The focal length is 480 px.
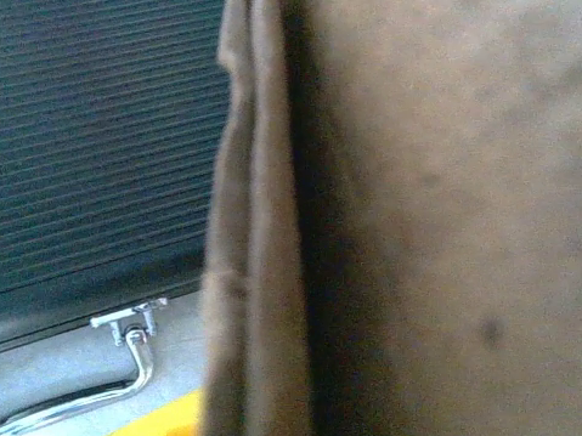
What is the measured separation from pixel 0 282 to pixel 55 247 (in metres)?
0.023

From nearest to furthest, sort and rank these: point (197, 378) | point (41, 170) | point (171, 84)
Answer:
point (41, 170) → point (171, 84) → point (197, 378)

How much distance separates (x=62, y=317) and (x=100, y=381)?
0.061 meters

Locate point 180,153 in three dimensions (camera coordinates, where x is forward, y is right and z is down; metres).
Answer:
(0.200, -0.047, -0.027)

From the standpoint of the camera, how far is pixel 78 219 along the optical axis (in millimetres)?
185

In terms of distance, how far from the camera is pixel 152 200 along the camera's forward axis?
0.633 ft

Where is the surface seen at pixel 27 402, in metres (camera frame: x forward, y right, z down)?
(0.220, -0.125, 0.087)

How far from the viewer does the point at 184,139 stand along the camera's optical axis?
20.3 centimetres

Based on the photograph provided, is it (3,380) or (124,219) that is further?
(3,380)

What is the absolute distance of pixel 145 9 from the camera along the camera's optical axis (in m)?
0.216

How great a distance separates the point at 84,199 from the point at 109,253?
2.4 cm

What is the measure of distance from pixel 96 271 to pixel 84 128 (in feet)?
0.198

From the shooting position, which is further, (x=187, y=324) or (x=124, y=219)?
(x=187, y=324)

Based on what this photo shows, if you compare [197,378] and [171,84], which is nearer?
[171,84]

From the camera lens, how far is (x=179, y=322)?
244 mm

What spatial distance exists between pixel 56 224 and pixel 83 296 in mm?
30

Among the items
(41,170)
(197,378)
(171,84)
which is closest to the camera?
(41,170)

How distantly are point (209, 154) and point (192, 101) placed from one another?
0.085 feet

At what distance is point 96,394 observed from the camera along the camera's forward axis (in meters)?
0.219

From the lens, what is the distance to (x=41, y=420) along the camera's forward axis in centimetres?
21.3

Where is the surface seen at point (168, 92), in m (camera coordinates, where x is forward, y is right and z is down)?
(0.206, -0.054, -0.055)

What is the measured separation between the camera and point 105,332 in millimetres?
235

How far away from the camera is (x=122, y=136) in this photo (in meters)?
0.197
